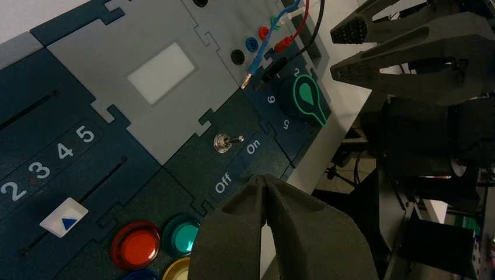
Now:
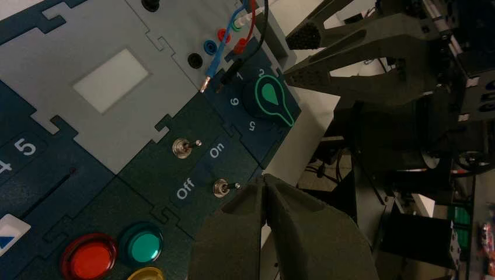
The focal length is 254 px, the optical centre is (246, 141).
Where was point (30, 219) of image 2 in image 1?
[86, 203]
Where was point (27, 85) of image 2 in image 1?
[88, 74]
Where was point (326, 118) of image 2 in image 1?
[348, 119]
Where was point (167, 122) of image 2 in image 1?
[209, 117]
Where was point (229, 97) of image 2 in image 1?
[266, 95]
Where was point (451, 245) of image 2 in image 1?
[473, 255]
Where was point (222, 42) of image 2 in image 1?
[265, 40]
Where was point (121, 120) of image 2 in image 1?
[169, 112]
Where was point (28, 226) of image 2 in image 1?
[86, 210]
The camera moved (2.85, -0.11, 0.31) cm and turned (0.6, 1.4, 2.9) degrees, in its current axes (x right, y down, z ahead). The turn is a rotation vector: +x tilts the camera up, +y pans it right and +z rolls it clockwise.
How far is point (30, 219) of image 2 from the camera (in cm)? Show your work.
In image 1: (86, 203)
Lens distortion: small
Without the rotation = (86, 203) rotated by (-0.6, -1.4, -2.9) degrees = (80, 215)
Parallax in x = 80 - 30 = 50 px
Pixels from centre = 80 - 246 = -166 px
Depth = (focal length * move right - pixels from centre * move ahead) / parallax = (254 * 2.85 - (-166) * 0.31) / 50 = (723.9 - (-51.46)) / 50 = 775.36 / 50 = 15.5 cm
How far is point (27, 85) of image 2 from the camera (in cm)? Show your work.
In image 1: (88, 74)
Lens distortion: small
Without the rotation = (88, 74) rotated by (-0.6, -1.4, -2.9) degrees = (76, 84)
Parallax in x = 76 - 27 = 49 px
Pixels from centre = 76 - 246 = -170 px
Depth = (focal length * move right - pixels from centre * move ahead) / parallax = (254 * 2.85 - (-170) * 0.31) / 49 = (723.9 - (-52.7)) / 49 = 776.6 / 49 = 15.8 cm
